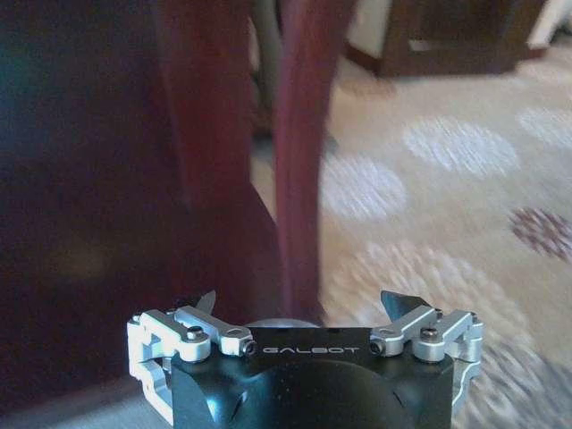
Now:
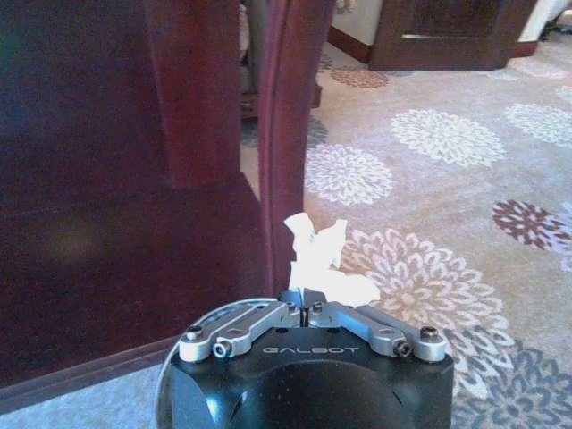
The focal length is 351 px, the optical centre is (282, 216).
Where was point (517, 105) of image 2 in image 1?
[528, 110]
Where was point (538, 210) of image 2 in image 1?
[557, 219]
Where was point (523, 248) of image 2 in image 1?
[544, 260]
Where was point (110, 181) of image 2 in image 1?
[120, 199]
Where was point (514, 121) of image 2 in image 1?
[526, 127]
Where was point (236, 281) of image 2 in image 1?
[250, 300]
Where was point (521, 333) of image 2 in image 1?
[548, 350]
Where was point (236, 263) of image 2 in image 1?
[250, 281]
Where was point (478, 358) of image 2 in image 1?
[504, 378]
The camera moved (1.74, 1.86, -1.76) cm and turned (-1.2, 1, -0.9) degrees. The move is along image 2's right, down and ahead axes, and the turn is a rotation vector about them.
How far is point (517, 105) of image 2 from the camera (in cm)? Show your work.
Same point in image 1: (528, 110)
Lens distortion: small
With the camera's turn undone = (528, 110) rotated by (1.2, -1, 0.9) degrees = (522, 107)
Disparity in x = 522 - 517 = 5 px, too small to triangulate
Depth ≈ 167.6 cm
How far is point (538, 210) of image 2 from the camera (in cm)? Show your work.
Same point in image 1: (557, 219)
Lens distortion: small
With the camera's turn undone = (557, 219) rotated by (1.2, -1, 0.9) degrees = (547, 216)
Disparity in x = 547 - 538 = 9 px, too small to triangulate
Depth ≈ 106.8 cm
